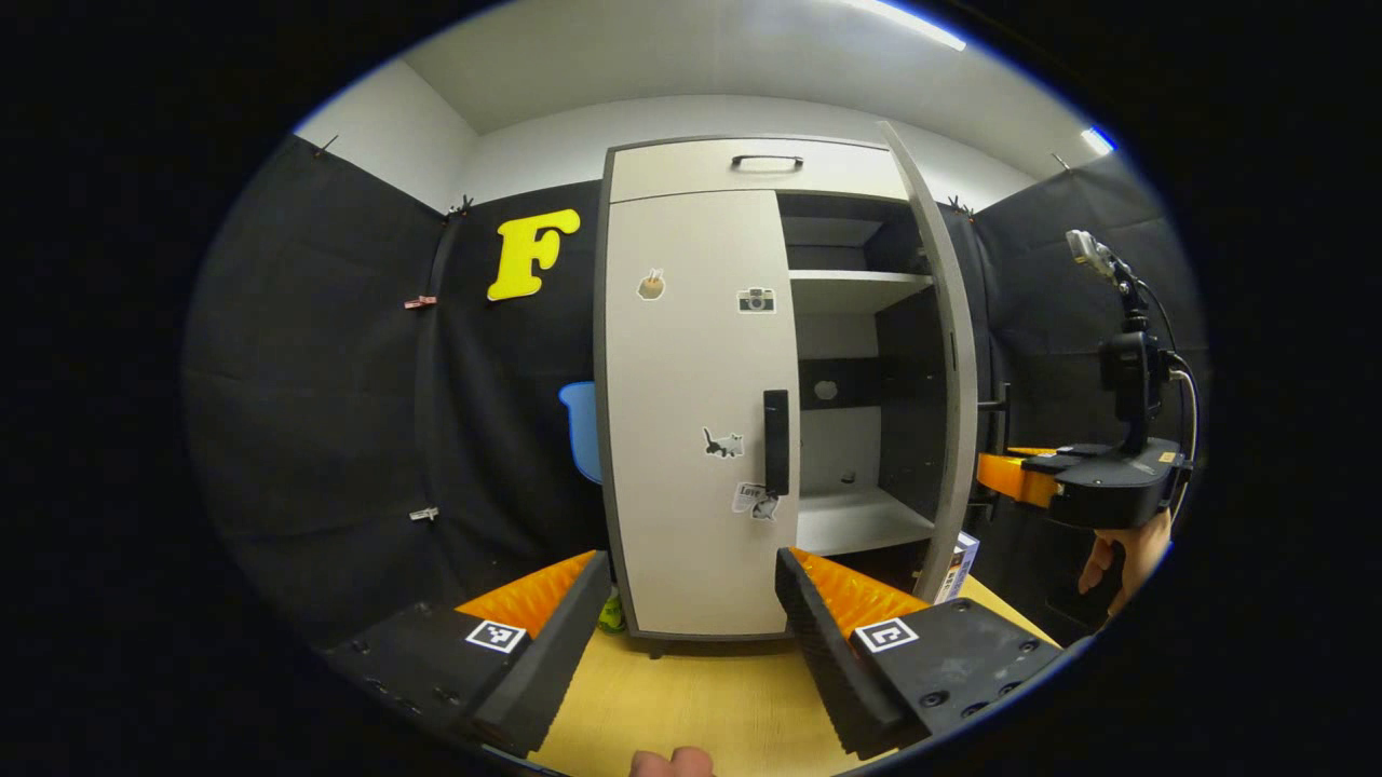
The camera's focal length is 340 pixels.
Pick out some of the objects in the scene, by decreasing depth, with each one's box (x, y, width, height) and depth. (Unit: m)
- yellow letter F: [487, 208, 93, 93]; 0.870 m
- green object: [598, 589, 28, 44]; 0.589 m
- white cabinet: [595, 137, 382, 502]; 0.428 m

